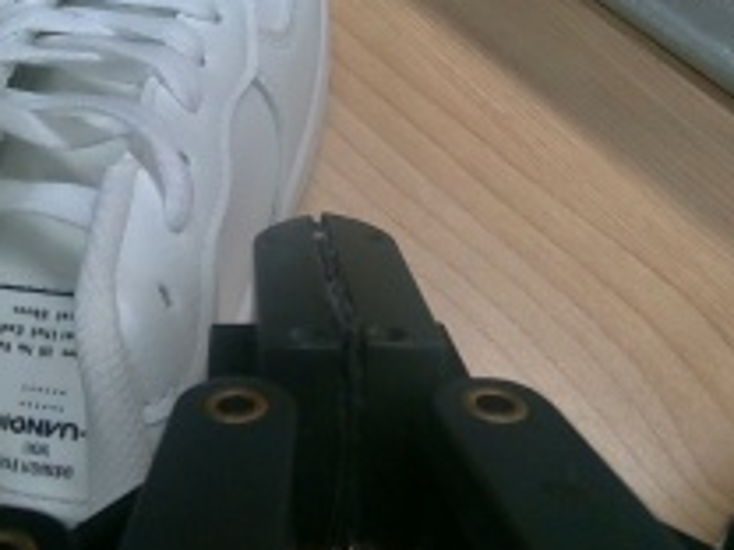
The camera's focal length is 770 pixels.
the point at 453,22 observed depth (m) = 0.258
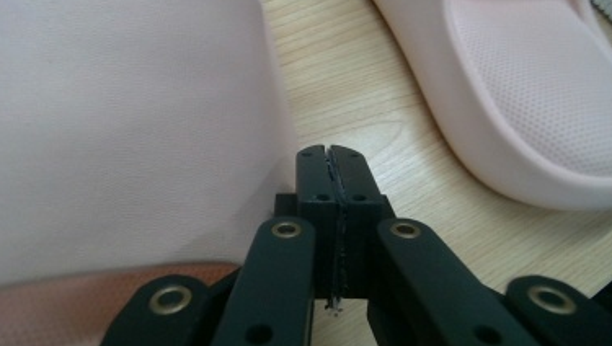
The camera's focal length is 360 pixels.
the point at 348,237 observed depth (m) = 0.084
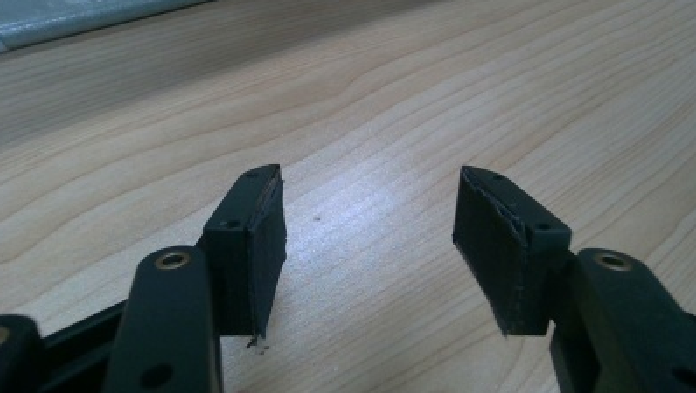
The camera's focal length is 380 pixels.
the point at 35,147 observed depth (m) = 0.135
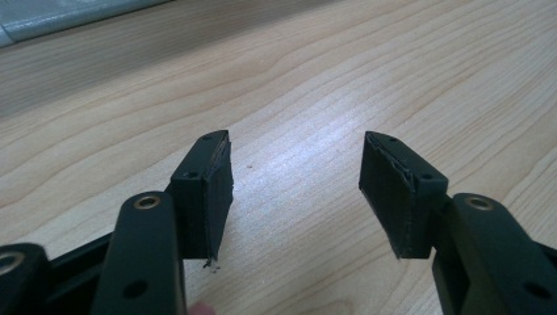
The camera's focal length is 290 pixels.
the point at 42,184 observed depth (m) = 0.121
